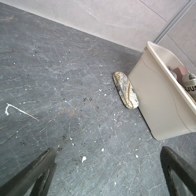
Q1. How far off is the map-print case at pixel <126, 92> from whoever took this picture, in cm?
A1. 40.5

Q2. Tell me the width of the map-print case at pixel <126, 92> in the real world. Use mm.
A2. 61

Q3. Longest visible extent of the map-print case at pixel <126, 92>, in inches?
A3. 6.1

